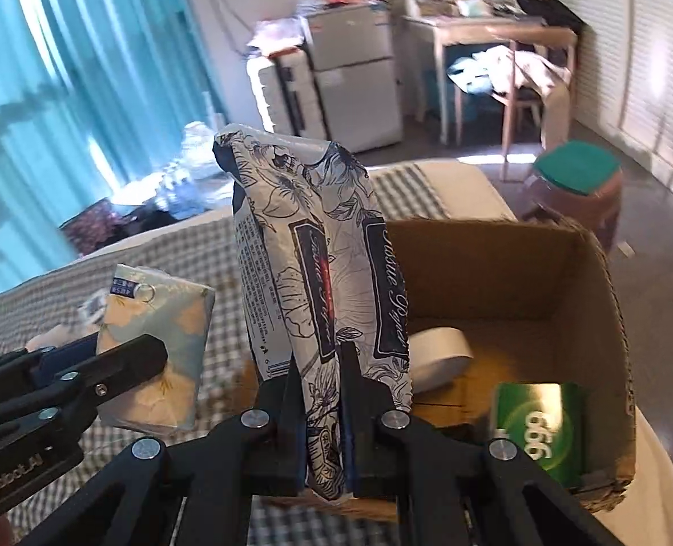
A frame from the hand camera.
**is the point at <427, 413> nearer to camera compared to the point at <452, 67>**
Yes.

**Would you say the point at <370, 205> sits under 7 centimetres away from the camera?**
No.

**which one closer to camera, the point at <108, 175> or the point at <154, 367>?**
The point at <154, 367>.

